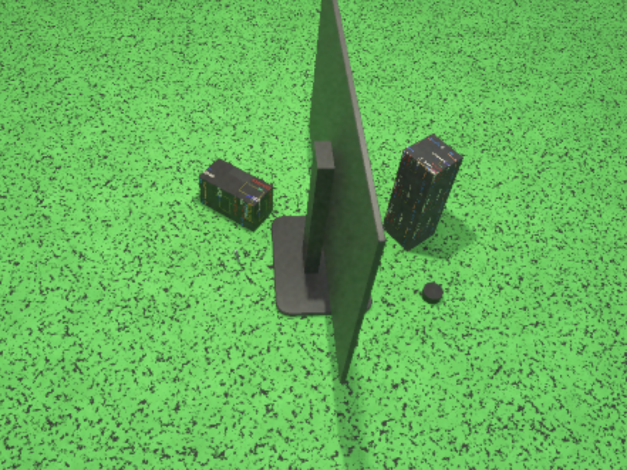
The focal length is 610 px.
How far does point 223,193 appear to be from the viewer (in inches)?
43.95

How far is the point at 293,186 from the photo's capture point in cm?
123.0

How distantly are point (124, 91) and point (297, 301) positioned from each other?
67.5cm

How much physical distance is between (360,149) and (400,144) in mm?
658

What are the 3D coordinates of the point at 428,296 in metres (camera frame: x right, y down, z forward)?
(0.202, 0.107, 1.072)

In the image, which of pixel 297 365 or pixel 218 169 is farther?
pixel 218 169

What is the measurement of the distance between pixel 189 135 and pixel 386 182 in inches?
16.91

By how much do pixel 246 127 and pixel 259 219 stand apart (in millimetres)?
283

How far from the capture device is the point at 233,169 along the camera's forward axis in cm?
114.2

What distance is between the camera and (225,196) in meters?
1.120

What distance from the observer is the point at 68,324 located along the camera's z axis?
99.9 centimetres

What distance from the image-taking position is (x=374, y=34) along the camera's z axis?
1.583 meters

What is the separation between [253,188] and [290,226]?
103 mm

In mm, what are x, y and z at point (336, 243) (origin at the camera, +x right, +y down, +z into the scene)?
(33, 12, 889)

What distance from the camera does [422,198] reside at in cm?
103.6

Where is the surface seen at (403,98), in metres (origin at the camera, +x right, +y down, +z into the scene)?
(0.210, -0.320, 1.431)

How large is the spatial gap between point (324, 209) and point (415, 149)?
0.642 ft

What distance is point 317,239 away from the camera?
1.012 m

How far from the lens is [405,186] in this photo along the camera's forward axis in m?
1.059

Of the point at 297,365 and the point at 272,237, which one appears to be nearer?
the point at 297,365
